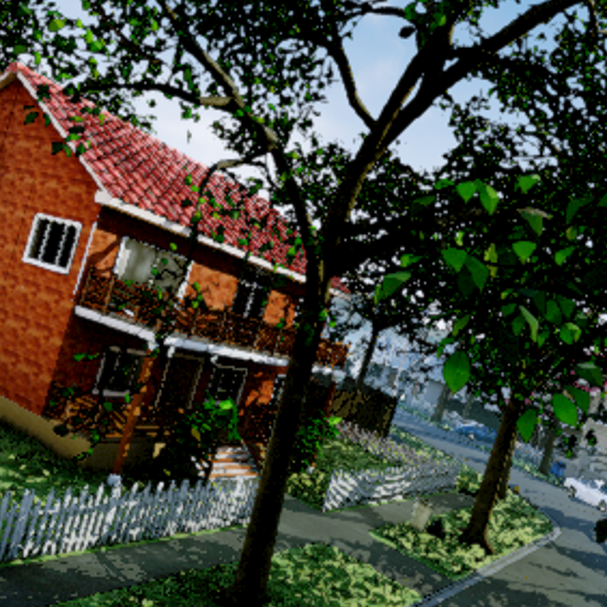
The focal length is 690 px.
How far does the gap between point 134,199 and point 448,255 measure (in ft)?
54.1

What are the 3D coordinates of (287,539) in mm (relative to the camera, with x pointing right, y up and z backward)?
(-444, -5677, -16426)

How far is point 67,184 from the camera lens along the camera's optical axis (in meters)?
18.4

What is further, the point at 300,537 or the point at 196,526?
the point at 300,537

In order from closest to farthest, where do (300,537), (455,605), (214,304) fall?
(455,605) < (300,537) < (214,304)

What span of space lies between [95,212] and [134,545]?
28.5ft

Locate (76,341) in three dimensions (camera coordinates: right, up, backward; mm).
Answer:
(-6062, -1010, -17854)

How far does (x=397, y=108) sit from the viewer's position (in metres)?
11.4

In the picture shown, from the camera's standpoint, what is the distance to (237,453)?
21.1m

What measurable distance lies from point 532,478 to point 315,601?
34059 millimetres

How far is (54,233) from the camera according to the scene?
24.0m

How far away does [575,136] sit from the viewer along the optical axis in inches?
453

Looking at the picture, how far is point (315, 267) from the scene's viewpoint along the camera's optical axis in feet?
36.9

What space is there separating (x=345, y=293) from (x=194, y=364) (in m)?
7.93

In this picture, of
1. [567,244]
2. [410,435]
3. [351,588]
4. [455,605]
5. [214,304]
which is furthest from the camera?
[410,435]

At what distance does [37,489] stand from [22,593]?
4.52 metres

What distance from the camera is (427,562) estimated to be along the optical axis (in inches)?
723

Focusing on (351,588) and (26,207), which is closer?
(351,588)

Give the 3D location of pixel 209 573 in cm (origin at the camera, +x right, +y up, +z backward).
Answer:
(-182, -513, -1285)

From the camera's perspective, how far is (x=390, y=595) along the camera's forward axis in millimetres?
15098

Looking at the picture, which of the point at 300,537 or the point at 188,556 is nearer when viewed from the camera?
the point at 188,556

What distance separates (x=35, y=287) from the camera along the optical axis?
723 inches

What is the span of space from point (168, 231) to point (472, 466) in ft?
93.0
